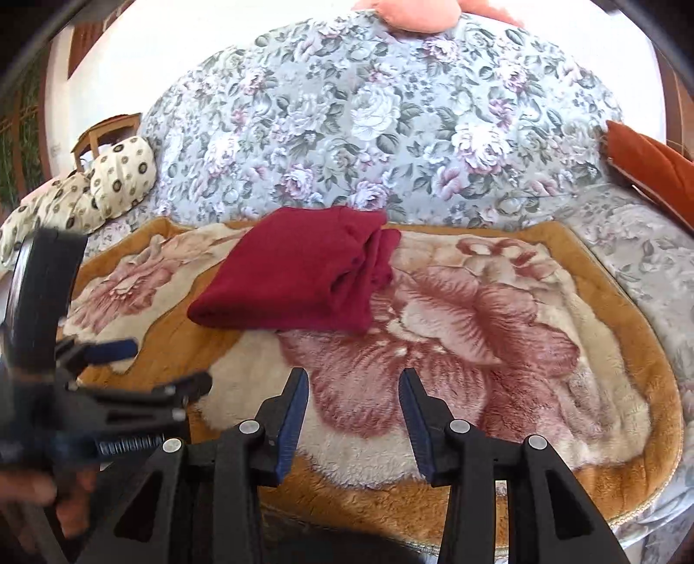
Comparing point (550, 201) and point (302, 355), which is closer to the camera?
point (302, 355)

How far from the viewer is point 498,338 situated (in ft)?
0.71

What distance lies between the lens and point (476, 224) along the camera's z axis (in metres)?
0.46

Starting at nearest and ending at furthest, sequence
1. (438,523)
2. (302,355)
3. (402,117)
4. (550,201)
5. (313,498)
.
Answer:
1. (438,523)
2. (313,498)
3. (302,355)
4. (550,201)
5. (402,117)

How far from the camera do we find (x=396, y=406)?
179 millimetres

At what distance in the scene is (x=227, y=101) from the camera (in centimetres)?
49.4

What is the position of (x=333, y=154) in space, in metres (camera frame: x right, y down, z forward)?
(-0.031, -0.311, 0.492)

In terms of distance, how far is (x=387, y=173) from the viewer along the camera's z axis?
47.6 centimetres

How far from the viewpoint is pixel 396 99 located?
1.420ft

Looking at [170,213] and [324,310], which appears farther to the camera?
[170,213]

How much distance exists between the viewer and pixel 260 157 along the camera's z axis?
53.0 cm

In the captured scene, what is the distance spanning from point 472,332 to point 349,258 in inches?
5.47

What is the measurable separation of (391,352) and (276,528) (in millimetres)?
166

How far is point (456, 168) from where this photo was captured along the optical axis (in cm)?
43.9

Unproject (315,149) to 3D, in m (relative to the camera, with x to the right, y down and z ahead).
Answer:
(-0.071, -0.328, 0.497)

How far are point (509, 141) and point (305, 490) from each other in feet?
2.06

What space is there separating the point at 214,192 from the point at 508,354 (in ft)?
2.28

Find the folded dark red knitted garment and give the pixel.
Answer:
(299, 273)
